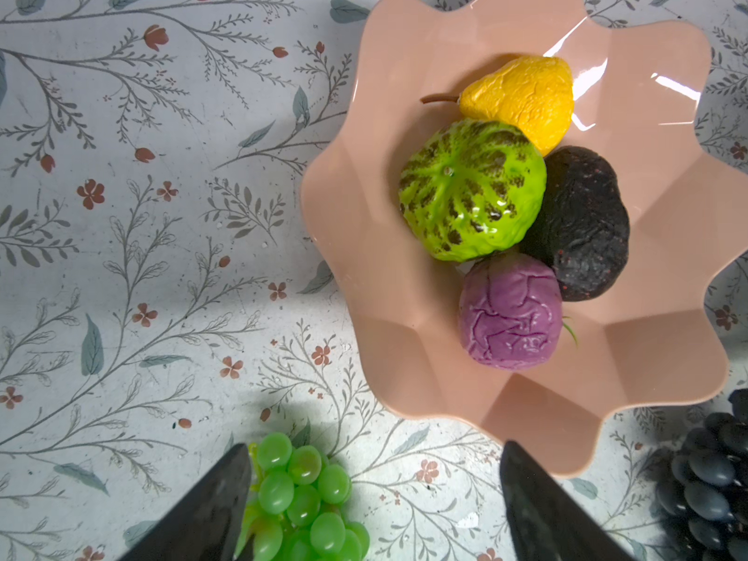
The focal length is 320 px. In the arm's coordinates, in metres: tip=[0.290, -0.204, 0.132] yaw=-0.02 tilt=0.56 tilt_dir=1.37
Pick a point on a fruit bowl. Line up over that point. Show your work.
Fruit bowl: pixel (677, 291)
Going straight down, the gripper lands at: (350, 377)
Gap right in the image: about 0.197 m
Gap up in the image: about 0.051 m
Image right, in the arm's axes = (cos(yaw), sin(yaw)) = (cos(-0.02), sin(-0.02)) = (1.000, -0.020)
Image up, in the arm's axes = (-sin(yaw), cos(yaw)) = (0.020, 1.000)
Move = gap right * image right + gap up * image up = 0.197 * (1.000, -0.020) + 0.051 * (0.020, 1.000) = (0.198, 0.047) m
New position = tip + move = (0.290, -0.204) + (0.198, 0.047) = (0.488, -0.157) m
Length of the move = sqrt(0.198^2 + 0.047^2) = 0.204 m
Lined up already (within 0.02 m)? 0.204 >= 0.02, so no
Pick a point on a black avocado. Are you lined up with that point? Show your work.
Black avocado: pixel (585, 228)
Going straight down, the gripper lands at: (350, 377)
Gap right in the image: about 0.124 m
Gap up in the image: about 0.083 m
Image right, in the arm's axes = (cos(yaw), sin(yaw)) = (cos(-0.02), sin(-0.02)) = (1.000, -0.020)
Image up, in the arm's axes = (-sin(yaw), cos(yaw)) = (0.020, 1.000)
Move = gap right * image right + gap up * image up = 0.124 * (1.000, -0.020) + 0.083 * (0.020, 1.000) = (0.126, 0.081) m
New position = tip + move = (0.290, -0.204) + (0.126, 0.081) = (0.416, -0.123) m
Length of the move = sqrt(0.126^2 + 0.081^2) = 0.150 m
Lined up (within 0.02 m)? 0.150 >= 0.02, so no
